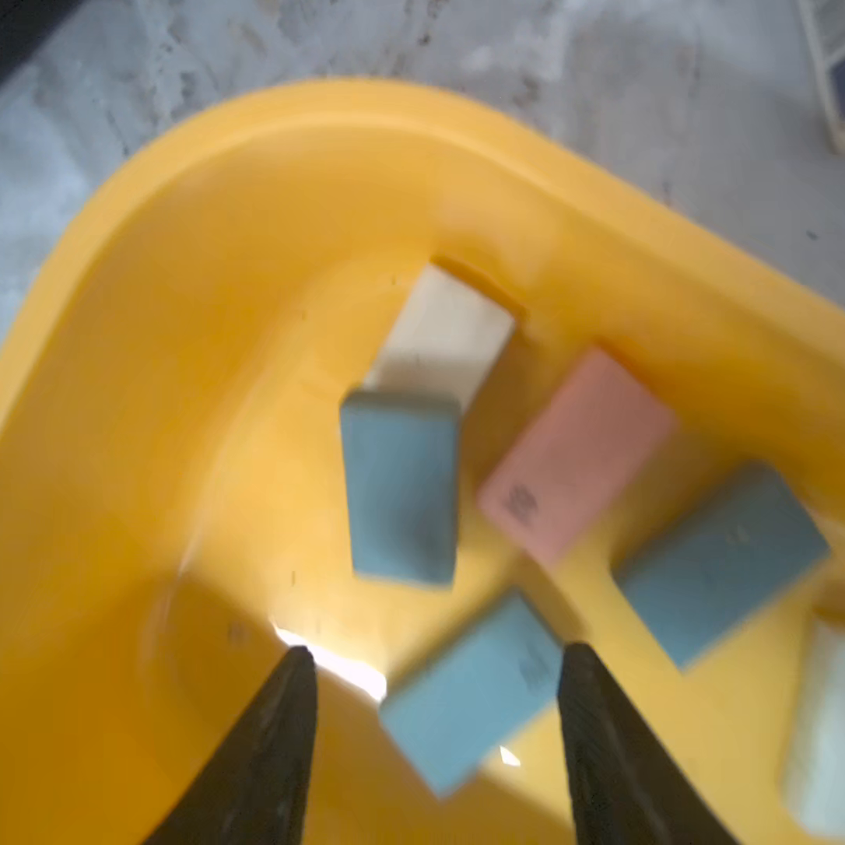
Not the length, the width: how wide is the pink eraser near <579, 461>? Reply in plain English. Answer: The pink eraser near <579, 461> measures 2.5 cm across.
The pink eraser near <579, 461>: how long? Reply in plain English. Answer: A ruler laid along the pink eraser near <579, 461> would read about 4.4 cm.
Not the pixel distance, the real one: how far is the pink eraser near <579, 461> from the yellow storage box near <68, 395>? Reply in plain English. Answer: The direct distance between the pink eraser near <579, 461> and the yellow storage box works out to 9.7 cm.
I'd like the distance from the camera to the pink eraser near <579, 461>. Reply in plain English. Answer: Looking through the camera, the pink eraser near <579, 461> is about 11.8 cm away.
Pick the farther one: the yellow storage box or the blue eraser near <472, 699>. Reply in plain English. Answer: Of the yellow storage box and the blue eraser near <472, 699>, the more remote from the camera is the blue eraser.
